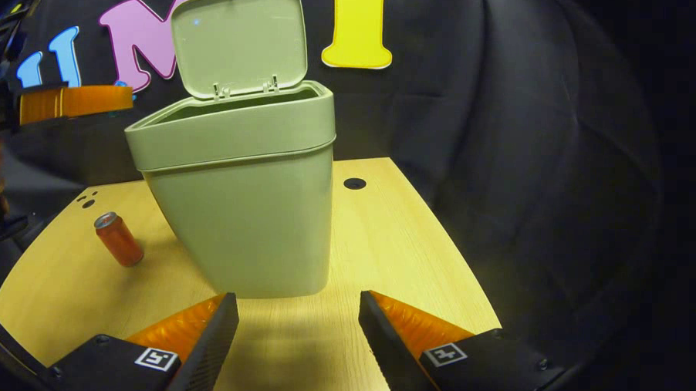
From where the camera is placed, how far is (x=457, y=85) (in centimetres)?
54.9

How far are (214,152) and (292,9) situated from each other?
27.1cm

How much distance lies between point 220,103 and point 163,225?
14.09 inches

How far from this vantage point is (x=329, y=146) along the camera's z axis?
0.22 m

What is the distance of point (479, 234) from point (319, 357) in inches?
24.83

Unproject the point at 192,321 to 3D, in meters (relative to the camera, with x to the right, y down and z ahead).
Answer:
(-0.074, 0.074, 0.092)

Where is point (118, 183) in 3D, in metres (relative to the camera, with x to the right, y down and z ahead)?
(-0.792, -0.047, 0.593)

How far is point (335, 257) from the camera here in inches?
15.84

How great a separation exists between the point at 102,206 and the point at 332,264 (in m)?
0.73

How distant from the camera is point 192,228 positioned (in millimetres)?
220

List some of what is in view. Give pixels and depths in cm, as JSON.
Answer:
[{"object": "bin", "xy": [244, 217], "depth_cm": 22.3}, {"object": "desk", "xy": [417, 247], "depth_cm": 42.7}]

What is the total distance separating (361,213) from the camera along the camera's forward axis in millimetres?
508

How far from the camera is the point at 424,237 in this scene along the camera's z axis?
0.45 metres

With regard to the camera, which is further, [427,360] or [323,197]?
[323,197]

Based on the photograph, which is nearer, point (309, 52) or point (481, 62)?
point (309, 52)

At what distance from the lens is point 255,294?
1.012ft

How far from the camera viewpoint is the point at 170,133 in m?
0.15

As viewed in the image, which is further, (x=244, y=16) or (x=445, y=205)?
(x=445, y=205)
